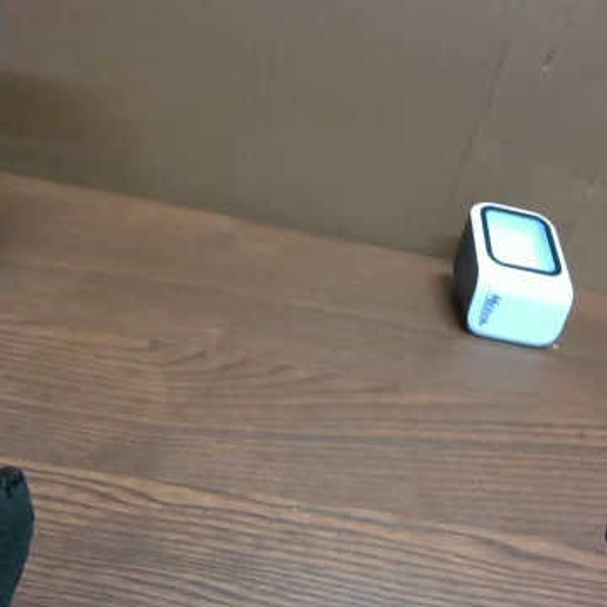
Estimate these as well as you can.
Question: Distance between end-effector fingertips and the scanner at [515, 275], in inches? A rough figure will do.
Answer: 17 inches

